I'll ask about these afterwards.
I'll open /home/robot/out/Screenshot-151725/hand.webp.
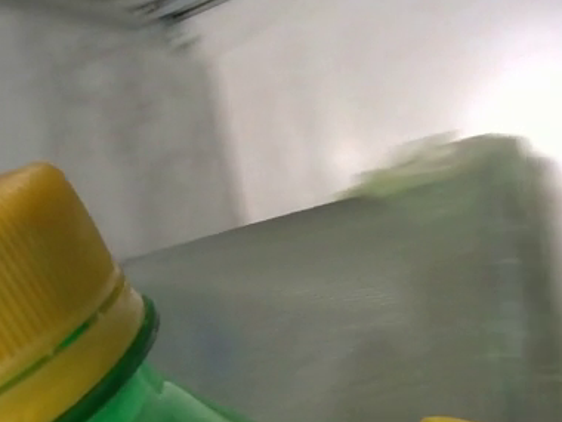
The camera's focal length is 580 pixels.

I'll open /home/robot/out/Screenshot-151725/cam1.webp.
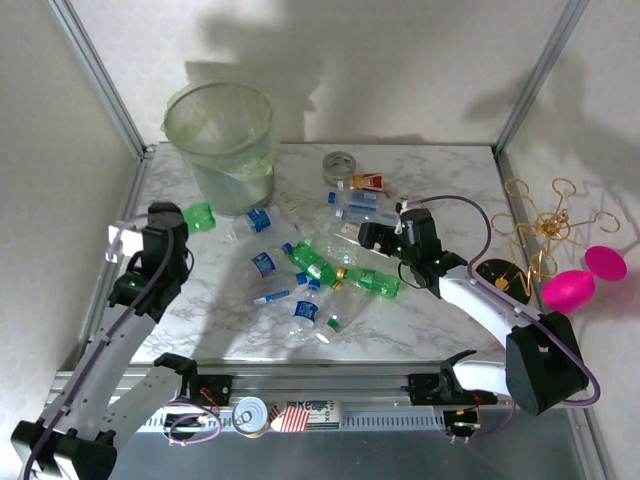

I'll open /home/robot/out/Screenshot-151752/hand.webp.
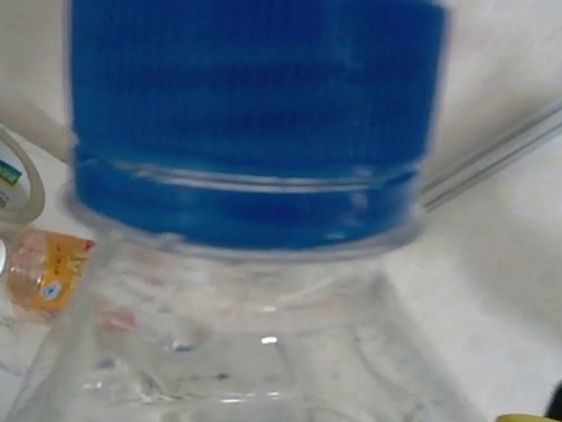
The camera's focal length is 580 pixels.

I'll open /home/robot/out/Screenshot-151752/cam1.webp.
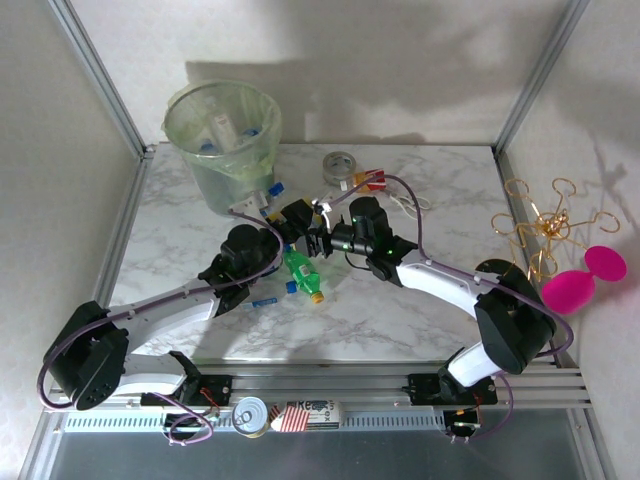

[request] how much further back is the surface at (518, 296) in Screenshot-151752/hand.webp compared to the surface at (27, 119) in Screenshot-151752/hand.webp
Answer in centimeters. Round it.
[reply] About 18 centimeters.
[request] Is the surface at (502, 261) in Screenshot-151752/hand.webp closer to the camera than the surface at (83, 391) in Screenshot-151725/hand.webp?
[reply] No.
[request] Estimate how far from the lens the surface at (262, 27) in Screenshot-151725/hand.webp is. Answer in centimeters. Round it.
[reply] About 61 centimeters.
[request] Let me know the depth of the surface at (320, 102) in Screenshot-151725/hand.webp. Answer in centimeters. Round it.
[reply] About 59 centimeters.
